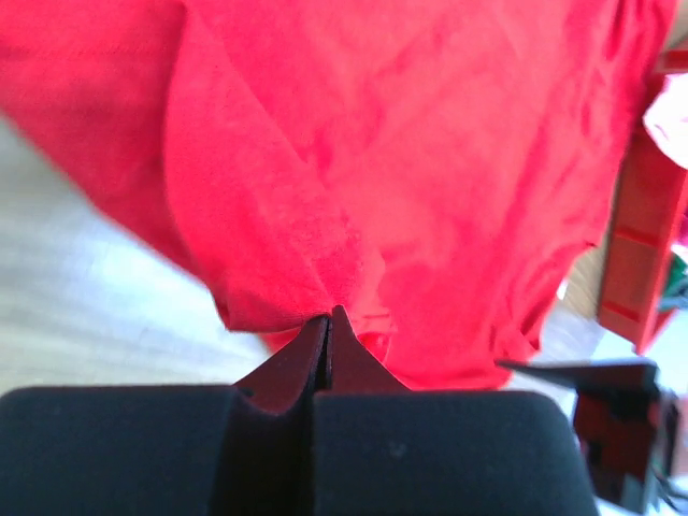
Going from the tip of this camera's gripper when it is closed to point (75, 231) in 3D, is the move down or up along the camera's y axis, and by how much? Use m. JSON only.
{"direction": "up", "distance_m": 0.032}

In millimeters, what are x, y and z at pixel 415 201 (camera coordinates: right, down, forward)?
(49, -44, 300)

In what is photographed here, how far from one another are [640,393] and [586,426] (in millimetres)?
56

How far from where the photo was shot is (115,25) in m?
0.160

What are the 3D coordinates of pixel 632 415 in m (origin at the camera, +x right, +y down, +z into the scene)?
(0.207, 0.111, 0.302)

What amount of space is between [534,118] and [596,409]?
24.5cm

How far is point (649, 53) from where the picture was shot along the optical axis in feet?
1.376

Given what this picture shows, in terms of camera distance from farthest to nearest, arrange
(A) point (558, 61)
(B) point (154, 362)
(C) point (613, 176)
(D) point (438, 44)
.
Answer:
(C) point (613, 176)
(A) point (558, 61)
(D) point (438, 44)
(B) point (154, 362)

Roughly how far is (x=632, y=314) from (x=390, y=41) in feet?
1.894

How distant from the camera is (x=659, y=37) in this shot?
16.38 inches

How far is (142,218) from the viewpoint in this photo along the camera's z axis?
0.192 metres

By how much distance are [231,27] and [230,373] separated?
0.189 m

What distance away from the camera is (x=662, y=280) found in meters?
0.544

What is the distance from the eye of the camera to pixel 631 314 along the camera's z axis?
611 millimetres

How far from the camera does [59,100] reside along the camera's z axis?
159mm

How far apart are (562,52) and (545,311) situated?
0.926ft

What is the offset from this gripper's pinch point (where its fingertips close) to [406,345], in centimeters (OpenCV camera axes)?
(5.8, 5.2, 21.0)

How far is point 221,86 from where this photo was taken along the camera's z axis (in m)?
0.180

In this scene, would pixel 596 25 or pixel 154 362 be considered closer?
pixel 154 362

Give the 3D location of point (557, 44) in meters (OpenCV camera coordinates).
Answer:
(0.170, -0.176, 0.335)

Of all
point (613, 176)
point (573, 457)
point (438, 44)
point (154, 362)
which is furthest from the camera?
point (613, 176)

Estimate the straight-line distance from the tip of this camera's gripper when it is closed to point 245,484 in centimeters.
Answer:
10.4

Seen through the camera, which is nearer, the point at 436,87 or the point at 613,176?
the point at 436,87

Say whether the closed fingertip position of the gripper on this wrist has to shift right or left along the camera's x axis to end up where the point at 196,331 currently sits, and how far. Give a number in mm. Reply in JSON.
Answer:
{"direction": "left", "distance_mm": 77}

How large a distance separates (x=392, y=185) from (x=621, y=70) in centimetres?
30.5

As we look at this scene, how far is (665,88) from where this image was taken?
15.56 inches
